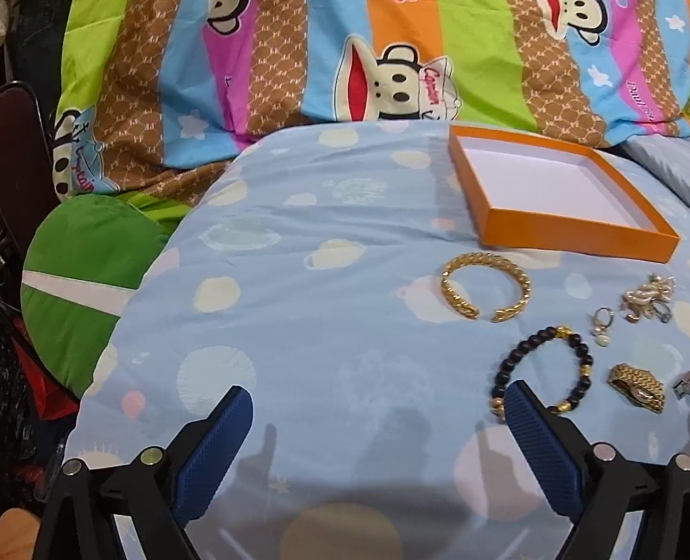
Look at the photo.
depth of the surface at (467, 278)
around 8.1 inches
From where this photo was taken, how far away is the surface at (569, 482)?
around 2.1 inches
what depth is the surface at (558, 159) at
around 13.4 inches
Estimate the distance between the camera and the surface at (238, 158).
around 15.4 inches
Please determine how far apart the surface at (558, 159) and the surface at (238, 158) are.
around 16.5 inches
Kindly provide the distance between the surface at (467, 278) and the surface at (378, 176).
around 6.2 inches
